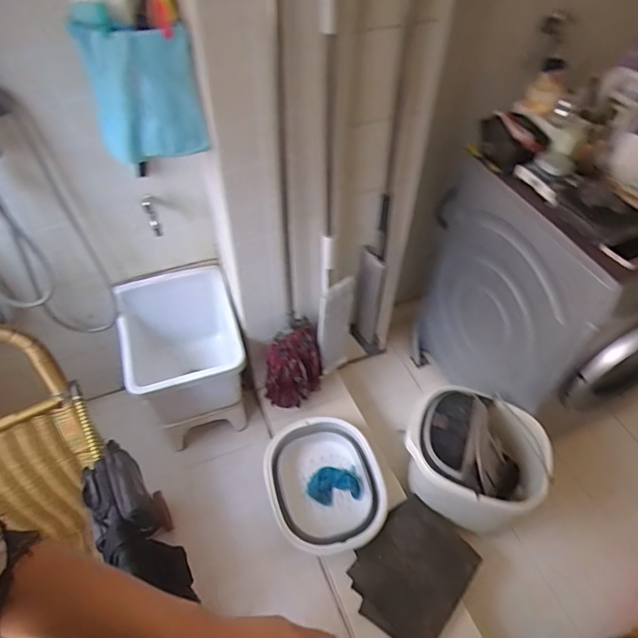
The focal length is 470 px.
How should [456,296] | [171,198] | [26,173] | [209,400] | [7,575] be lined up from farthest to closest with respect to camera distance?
[456,296] > [209,400] > [171,198] > [26,173] > [7,575]

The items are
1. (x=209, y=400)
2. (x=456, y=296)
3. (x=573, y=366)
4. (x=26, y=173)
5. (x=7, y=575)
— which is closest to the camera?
(x=7, y=575)

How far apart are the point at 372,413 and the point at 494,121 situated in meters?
1.057

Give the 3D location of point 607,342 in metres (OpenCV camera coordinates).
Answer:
(0.689, 0.056, 1.119)

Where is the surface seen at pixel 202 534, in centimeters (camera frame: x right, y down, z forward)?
(-33.0, 60.9, 132.6)

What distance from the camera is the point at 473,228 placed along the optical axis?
1.411 metres

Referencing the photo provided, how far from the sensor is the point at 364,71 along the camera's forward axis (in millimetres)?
905

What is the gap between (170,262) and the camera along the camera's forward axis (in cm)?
127.1

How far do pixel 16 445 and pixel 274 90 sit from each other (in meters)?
0.789

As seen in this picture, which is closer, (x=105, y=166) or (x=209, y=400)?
(x=105, y=166)

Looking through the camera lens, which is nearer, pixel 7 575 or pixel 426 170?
pixel 7 575

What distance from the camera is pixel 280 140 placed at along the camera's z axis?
90.2 cm

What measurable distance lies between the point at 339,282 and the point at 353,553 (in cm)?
71.4

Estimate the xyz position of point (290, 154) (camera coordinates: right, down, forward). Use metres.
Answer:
(-0.059, -0.336, 0.954)

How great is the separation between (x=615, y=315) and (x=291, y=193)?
761 millimetres

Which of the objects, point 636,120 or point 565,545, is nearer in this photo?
point 636,120

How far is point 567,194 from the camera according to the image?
1054 mm

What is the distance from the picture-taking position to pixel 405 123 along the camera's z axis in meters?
1.057

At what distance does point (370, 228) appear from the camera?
4.280 feet

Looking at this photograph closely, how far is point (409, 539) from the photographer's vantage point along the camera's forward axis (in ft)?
4.042

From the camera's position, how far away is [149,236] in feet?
3.836

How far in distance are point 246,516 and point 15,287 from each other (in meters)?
0.859

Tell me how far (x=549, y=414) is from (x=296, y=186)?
0.918 m
